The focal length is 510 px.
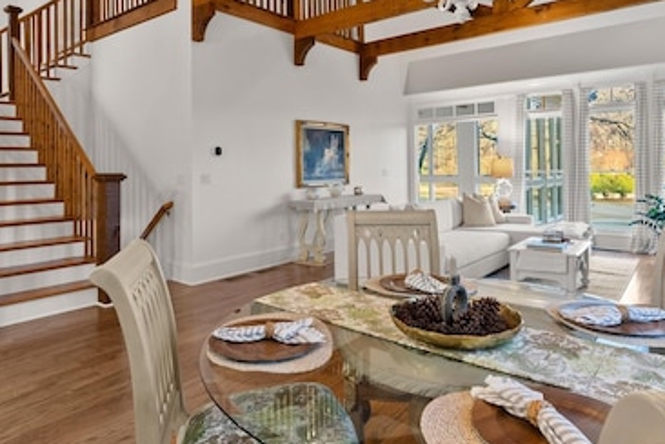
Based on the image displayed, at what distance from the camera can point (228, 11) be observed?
5.12 metres

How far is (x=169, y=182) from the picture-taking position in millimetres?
5238

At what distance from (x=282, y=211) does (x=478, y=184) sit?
381 cm

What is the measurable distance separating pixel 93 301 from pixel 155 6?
3085mm

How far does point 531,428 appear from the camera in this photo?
103 cm

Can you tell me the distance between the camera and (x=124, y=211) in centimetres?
577

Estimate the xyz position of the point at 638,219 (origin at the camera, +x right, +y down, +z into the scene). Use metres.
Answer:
(4.05, -0.08, 6.99)

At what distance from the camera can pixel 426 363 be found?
54.4 inches

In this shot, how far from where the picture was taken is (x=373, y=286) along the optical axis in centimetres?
199

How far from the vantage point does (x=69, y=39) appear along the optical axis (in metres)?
6.02

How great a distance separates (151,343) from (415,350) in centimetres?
70

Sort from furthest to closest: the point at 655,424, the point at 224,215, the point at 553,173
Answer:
1. the point at 553,173
2. the point at 224,215
3. the point at 655,424

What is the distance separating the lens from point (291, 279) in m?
5.26

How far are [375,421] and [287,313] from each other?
0.65 m

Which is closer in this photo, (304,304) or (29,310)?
(304,304)

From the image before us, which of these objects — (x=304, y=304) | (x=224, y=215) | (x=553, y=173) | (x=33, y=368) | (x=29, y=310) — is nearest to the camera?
(x=304, y=304)

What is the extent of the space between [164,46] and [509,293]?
14.6 ft

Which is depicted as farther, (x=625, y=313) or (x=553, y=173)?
(x=553, y=173)

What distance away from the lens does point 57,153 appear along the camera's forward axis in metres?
4.72

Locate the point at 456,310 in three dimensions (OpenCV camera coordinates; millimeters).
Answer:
(343, 236, 1479)

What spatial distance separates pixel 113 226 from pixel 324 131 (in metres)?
3.26

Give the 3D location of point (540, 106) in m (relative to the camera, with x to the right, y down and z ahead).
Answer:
(3.14, -1.79, 7.71)
